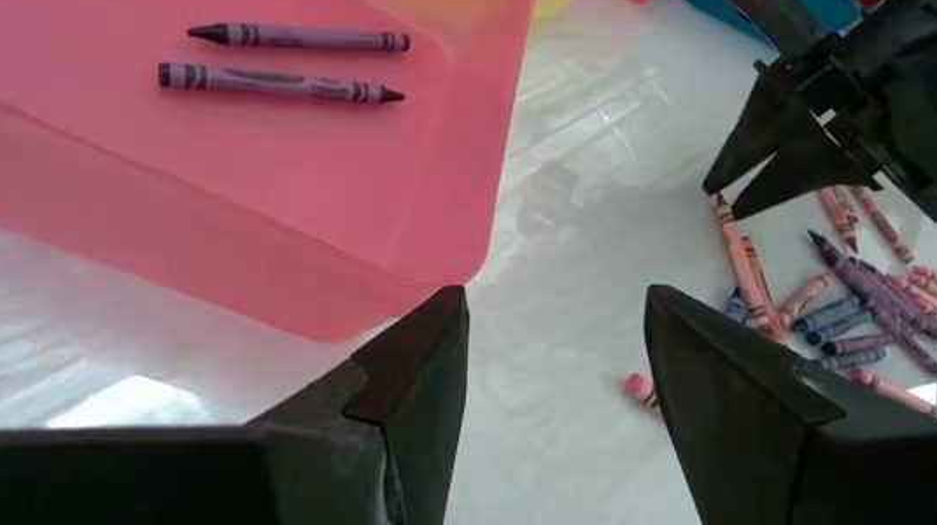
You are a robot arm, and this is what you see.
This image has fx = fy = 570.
Is the separation between the purple crayon at pixel x=181, y=76 and the tool tip below 9 centimetres? Yes or no?
Answer: no
Should you shift left or right to be lined up with the blue crayon at pixel x=839, y=308?
Answer: right
How much does the wrist need to advance for the fingertips to be even with the blue crayon at pixel x=839, y=308 in centimeters?
Answer: roughly 23.9 centimetres
How should I move, left or right, to get my gripper in line with the pink tray at pixel x=298, y=210?
Answer: left
Compute the distance along the gripper's forward axis from the finger tips to the pink tray at pixel x=298, y=210. In centimeters, please.
Answer: roughly 9.4 centimetres
